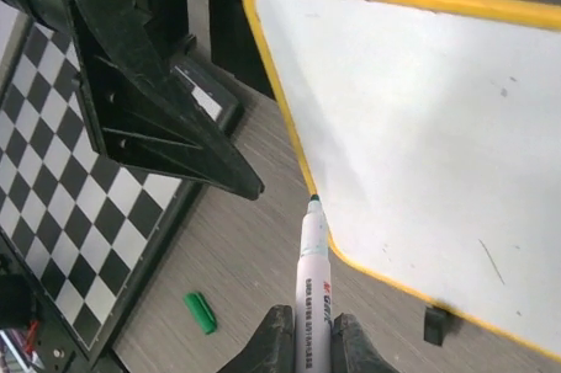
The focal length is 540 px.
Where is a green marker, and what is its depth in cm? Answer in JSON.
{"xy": [196, 303], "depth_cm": 47.5}
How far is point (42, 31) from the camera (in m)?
0.56
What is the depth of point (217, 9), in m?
0.28
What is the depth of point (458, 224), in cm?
26.6
